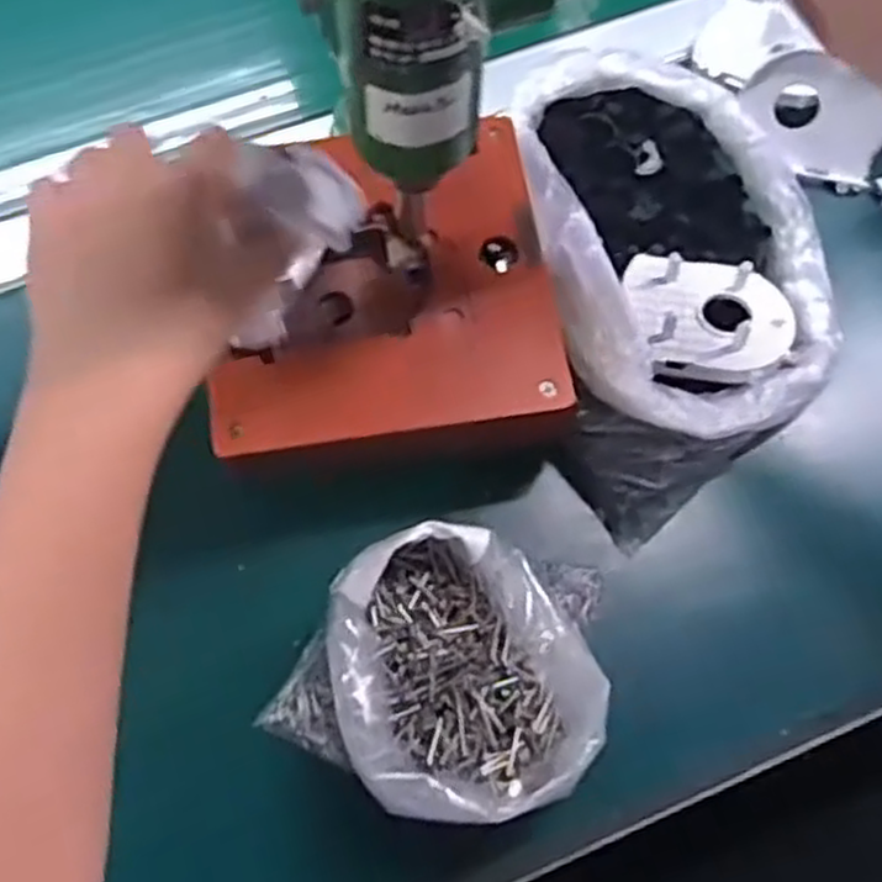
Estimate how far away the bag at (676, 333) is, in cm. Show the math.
Opposite edges: (578, 58), (638, 550)
True size ≈ 24.5 cm
Apparent size = √((638 − 578)² + (550 − 58)²) = 496 px
Focal length ≈ 940 px
Depth = focal length × true size / apparent size = 940 × 24.5 / 496 = 46.4 cm
